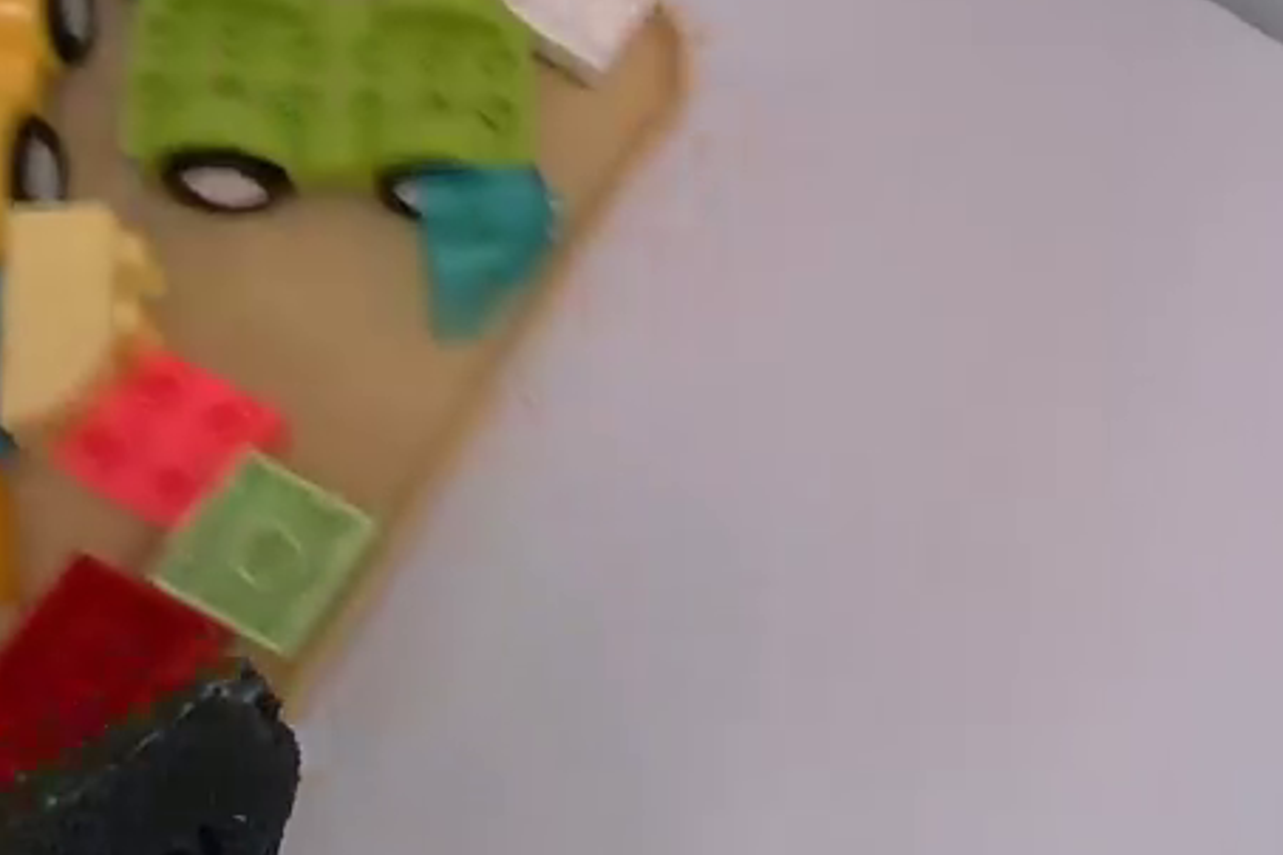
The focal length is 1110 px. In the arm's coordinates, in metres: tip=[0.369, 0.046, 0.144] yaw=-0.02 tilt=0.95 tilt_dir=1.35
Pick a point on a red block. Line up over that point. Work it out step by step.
Red block: pixel (77, 695)
Spot straight below the gripper: (601, 820)
Gap right in the picture ≈ -0.104 m
Gap up in the picture ≈ 0.019 m
Picture right, in the arm's axes = (cos(yaw), sin(yaw)) = (cos(-0.02), sin(-0.02)) = (1.000, -0.020)
Picture up, in the arm's axes = (-sin(yaw), cos(yaw)) = (0.020, 1.000)
Move = gap right · picture right + gap up · picture up = -0.104 · (1.000, -0.020) + 0.019 · (0.020, 1.000) = (-0.104, 0.021) m
Goal = tip + move = (0.369, 0.046) + (-0.104, 0.021) = (0.265, 0.067) m
Distance to move = √((-0.104)² + 0.021²) = 0.106 m
Lined up before the move (within 0.02 m)? 0.106 ≥ 0.02, so no
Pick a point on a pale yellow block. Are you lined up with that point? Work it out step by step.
Pale yellow block: pixel (63, 315)
Spot straight below the gripper: (601, 820)
Gap right in the picture ≈ -0.122 m
Gap up in the picture ≈ 0.092 m
Picture right, in the arm's axes = (cos(yaw), sin(yaw)) = (cos(-0.02), sin(-0.02)) = (1.000, -0.020)
Picture up, in the arm's axes = (-sin(yaw), cos(yaw)) = (0.020, 1.000)
Move = gap right · picture right + gap up · picture up = -0.122 · (1.000, -0.020) + 0.092 · (0.020, 1.000) = (-0.120, 0.094) m
Goal = tip + move = (0.369, 0.046) + (-0.120, 0.094) = (0.249, 0.140) m
Distance to move = √((-0.120)² + 0.094²) = 0.152 m
Lined up (within 0.02 m)? 0.152 ≥ 0.02, so no
